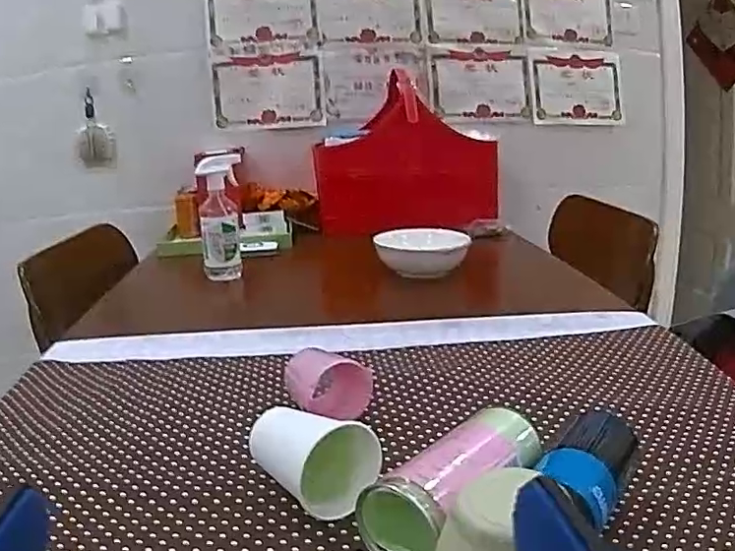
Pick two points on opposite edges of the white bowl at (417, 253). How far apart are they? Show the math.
True size ~ 14.7 cm
Edge pixels: (378, 252), (465, 252)
Apparent size = 465 - 378 = 87 px
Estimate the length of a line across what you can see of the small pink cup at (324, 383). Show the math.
True size ~ 8.4 cm
Edge pixels: (285, 370), (370, 399)
Apparent size = sqrt((370 - 285)**2 + (399 - 370)**2) = 90 px
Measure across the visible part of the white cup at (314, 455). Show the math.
True size ~ 6.5 cm
Edge pixels: (283, 487), (348, 421)
Apparent size = sqrt((348 - 283)**2 + (487 - 421)**2) = 93 px
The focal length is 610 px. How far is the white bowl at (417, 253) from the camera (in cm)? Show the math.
Depth = focal length * true size / apparent size = 610 * 14.7 / 87 = 103.1 cm
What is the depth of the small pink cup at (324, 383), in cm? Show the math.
Depth = focal length * true size / apparent size = 610 * 8.4 / 90 = 56.9 cm
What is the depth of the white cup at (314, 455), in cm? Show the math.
Depth = focal length * true size / apparent size = 610 * 6.5 / 93 = 42.6 cm
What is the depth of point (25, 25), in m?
1.390
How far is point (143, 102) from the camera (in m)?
1.461
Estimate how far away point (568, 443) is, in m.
0.377
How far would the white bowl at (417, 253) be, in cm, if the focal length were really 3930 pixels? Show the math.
Depth = focal length * true size / apparent size = 3930 * 14.7 / 87 = 664.0 cm
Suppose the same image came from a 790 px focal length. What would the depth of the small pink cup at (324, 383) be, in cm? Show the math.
Depth = focal length * true size / apparent size = 790 * 8.4 / 90 = 73.7 cm
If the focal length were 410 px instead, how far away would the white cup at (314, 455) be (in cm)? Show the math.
Depth = focal length * true size / apparent size = 410 * 6.5 / 93 = 28.7 cm
